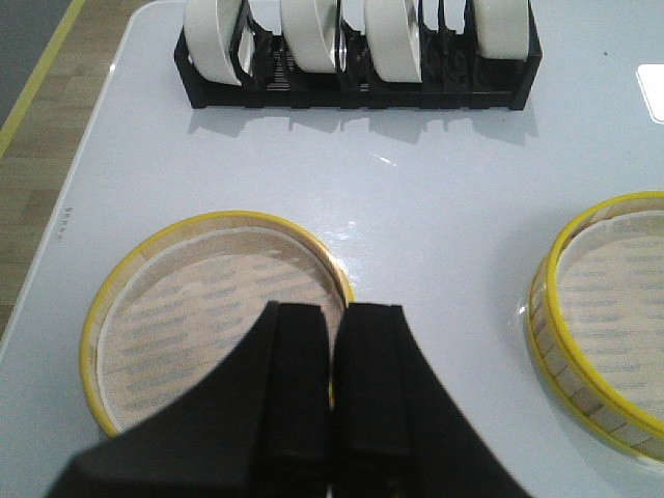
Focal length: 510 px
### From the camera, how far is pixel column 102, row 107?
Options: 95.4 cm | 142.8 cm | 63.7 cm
63.7 cm

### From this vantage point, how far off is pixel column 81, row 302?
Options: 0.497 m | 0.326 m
0.497 m

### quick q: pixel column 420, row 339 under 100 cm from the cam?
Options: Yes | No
Yes

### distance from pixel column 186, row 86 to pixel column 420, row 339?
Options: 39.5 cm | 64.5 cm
39.5 cm

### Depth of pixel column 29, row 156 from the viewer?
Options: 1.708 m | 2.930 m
1.708 m

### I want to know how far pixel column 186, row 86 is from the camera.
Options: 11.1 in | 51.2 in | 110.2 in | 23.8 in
23.8 in

